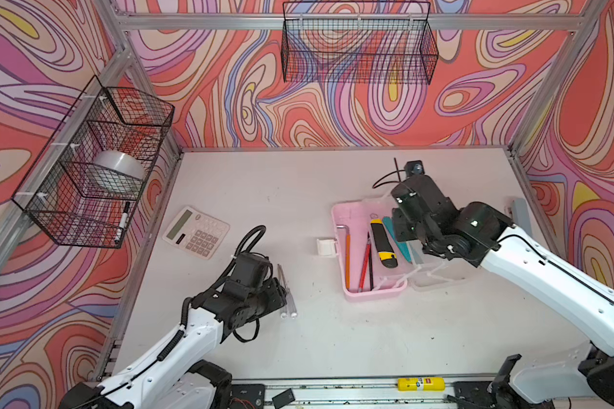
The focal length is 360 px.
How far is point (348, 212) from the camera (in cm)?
102.9
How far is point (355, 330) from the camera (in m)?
0.851
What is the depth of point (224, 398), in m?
0.663
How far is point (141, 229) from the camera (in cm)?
105.7
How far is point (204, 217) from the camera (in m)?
1.029
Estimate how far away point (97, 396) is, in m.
0.425
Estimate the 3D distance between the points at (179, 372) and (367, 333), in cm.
47.1
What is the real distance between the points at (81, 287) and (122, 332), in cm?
14.7
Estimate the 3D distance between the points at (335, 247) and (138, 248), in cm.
58.8
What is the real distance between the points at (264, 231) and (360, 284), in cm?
31.4
